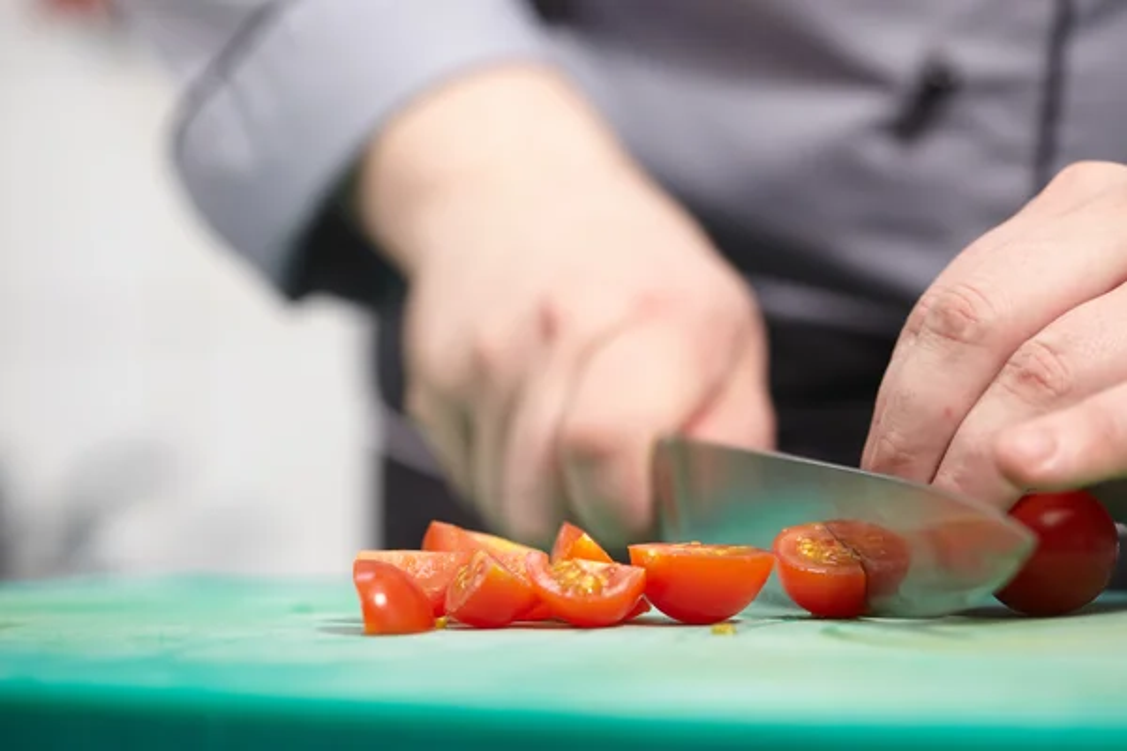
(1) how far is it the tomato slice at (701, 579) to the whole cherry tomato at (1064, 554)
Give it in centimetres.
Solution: 9 cm
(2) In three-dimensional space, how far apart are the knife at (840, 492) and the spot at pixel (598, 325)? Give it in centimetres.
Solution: 18 cm
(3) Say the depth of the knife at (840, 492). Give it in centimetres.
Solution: 52 cm
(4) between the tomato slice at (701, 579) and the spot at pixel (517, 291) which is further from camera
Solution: the spot at pixel (517, 291)
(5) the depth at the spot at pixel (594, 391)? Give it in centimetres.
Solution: 64 cm
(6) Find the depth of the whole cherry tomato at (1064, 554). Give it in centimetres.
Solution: 50 cm
